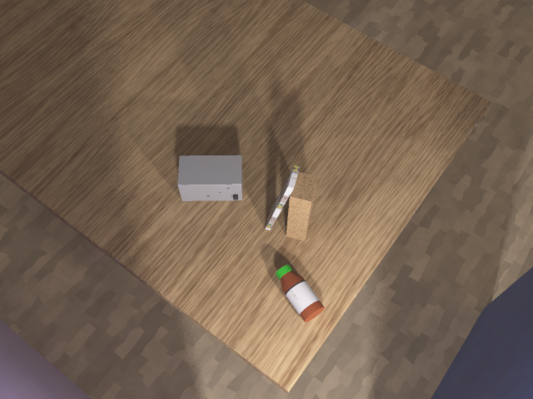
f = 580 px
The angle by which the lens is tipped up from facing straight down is 27°.
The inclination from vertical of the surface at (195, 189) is 1°.
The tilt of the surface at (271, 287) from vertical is 90°.
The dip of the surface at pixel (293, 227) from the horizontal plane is 90°.
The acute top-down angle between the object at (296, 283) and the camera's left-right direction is 56°.
